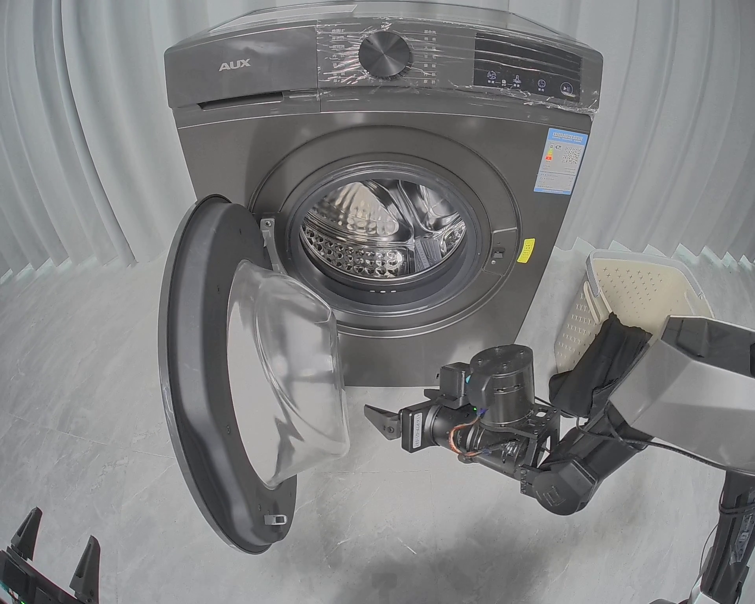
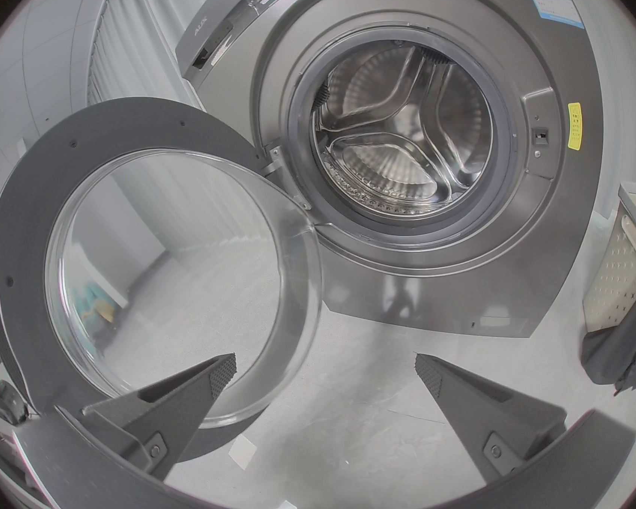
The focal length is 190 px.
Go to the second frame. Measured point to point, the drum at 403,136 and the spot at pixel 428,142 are 7cm apart.
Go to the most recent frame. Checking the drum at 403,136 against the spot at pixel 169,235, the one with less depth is the drum at 403,136.
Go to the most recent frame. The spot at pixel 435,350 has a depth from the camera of 41cm.
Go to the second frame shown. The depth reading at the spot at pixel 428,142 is 41cm.
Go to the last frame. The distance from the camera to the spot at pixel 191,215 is 170cm.
